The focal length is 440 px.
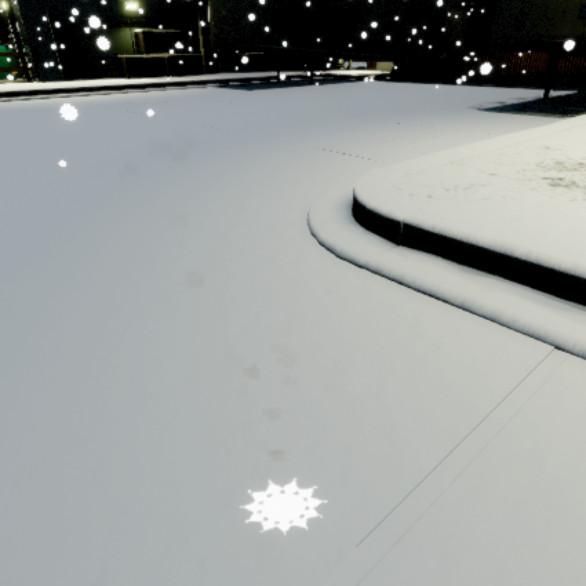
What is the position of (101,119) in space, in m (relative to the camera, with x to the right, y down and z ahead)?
(-4.43, -4.02, 10.26)

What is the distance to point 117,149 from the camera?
7.02 metres

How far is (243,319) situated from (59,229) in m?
2.28

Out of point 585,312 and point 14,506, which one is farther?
point 585,312

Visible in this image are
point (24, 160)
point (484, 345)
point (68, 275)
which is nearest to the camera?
point (484, 345)

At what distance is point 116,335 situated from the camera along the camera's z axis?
2420 millimetres

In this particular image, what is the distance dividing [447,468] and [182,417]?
107cm

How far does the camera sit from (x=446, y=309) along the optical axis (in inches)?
102

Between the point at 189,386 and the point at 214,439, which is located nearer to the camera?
the point at 214,439

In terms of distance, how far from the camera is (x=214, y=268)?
315 centimetres

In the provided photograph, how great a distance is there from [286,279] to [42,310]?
59.1 inches

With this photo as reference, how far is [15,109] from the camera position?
12232 mm

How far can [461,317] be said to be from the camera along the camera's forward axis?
98.4 inches

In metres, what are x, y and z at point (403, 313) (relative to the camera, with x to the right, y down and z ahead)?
(0.64, 0.12, 2.56)

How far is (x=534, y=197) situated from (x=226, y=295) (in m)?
2.64

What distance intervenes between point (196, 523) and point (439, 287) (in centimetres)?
188

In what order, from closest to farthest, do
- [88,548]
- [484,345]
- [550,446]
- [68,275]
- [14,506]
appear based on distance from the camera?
[88,548] < [14,506] < [550,446] < [484,345] < [68,275]

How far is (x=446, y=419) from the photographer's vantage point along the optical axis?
5.96 ft

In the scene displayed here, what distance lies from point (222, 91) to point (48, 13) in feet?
27.7

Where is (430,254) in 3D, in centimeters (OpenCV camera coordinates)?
(97, -27, 308)

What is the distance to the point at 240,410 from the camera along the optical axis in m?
1.90

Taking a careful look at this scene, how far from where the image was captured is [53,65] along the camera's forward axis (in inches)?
670

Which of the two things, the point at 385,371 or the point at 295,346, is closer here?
the point at 385,371
